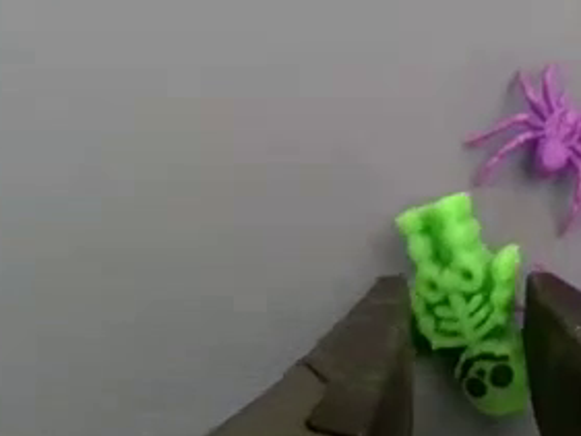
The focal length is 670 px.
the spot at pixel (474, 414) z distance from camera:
10.8 cm
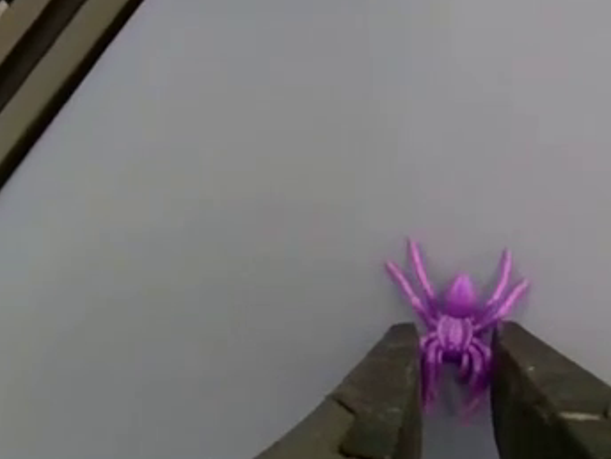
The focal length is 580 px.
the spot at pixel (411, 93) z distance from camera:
11.2 cm
